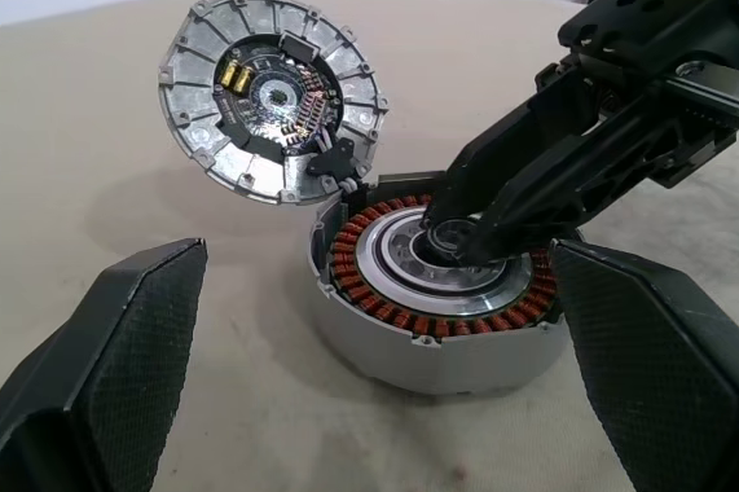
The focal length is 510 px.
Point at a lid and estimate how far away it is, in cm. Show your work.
Location: (210, 69)
Edges: (170, 48), (374, 150)
Size in the image = sqrt((374 - 170)^2 + (150 - 48)^2) = 228 px
Real size: about 8.8 cm
Depth = focal length * real size / size in the image = 510 * 8.8 / 228 = 19.7 cm
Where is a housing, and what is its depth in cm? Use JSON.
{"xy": [436, 355], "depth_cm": 14.0}
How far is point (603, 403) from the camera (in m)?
0.084
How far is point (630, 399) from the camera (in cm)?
7.6
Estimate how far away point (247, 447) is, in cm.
14.5
